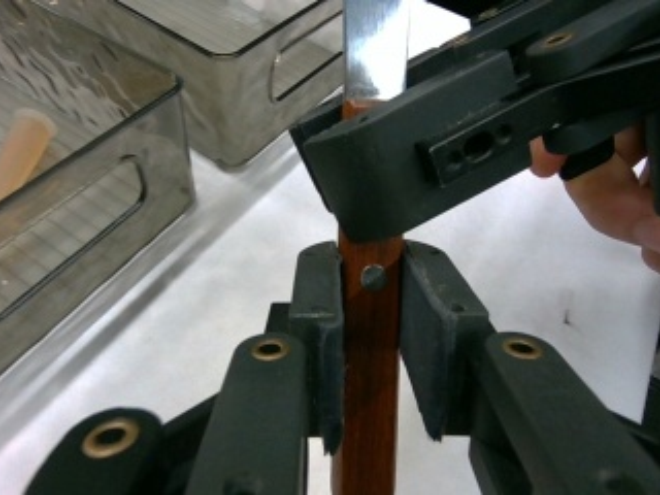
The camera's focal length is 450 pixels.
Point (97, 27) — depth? 9.3 inches.
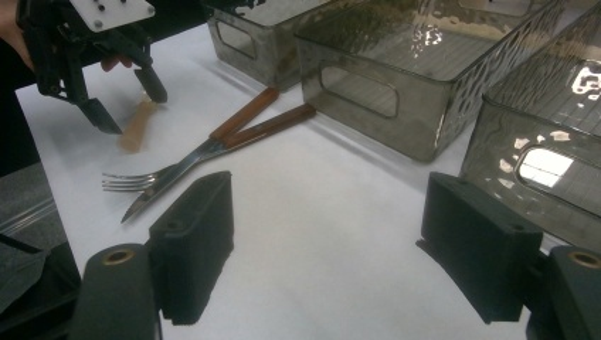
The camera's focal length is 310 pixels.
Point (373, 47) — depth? 14.8 inches.
